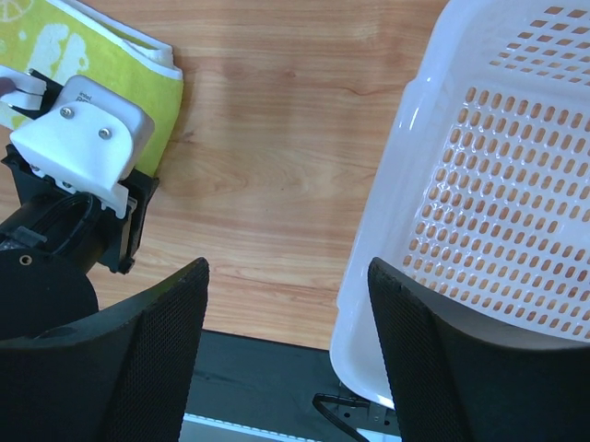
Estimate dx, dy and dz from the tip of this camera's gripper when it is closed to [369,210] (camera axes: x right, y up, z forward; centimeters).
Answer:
(4.6, 2.6, 5.8)

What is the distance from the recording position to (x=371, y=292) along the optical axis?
0.145 m

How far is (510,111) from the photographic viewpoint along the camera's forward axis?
266 millimetres

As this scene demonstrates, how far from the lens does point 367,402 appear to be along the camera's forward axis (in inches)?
14.44

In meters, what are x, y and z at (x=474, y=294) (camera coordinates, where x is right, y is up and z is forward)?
(0.161, -0.066, 0.311)

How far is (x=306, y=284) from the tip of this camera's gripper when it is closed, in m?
0.202

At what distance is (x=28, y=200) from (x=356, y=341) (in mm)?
235

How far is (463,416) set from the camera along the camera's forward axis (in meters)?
0.070

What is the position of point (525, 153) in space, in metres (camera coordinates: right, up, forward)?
(0.181, 0.051, 0.272)

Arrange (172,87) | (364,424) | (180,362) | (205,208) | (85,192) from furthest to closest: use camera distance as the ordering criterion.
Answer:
(364,424) > (205,208) > (172,87) > (85,192) > (180,362)

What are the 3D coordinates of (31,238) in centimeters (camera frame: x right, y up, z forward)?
(-14.0, -1.0, 19.1)

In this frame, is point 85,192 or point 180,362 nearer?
point 180,362

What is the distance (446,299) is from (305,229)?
0.765ft

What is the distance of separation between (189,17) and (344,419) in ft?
1.364

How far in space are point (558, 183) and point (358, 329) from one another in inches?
7.67

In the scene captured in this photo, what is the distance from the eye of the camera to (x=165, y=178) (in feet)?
1.127

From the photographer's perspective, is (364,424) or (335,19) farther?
(364,424)

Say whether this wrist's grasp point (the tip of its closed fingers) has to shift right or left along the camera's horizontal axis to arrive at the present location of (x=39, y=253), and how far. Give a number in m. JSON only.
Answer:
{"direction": "left", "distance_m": 0.101}

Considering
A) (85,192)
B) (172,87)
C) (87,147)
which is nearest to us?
(87,147)

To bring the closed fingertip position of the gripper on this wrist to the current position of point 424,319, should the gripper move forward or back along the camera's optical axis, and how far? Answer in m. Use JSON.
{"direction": "back", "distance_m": 0.061}

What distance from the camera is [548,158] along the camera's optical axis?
270 mm

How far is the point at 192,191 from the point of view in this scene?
342 mm

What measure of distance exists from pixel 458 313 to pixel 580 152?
0.258 meters

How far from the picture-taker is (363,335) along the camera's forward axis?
0.797 ft

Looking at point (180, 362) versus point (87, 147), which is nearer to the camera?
point (180, 362)

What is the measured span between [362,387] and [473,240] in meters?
0.153

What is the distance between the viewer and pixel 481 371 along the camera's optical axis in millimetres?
62
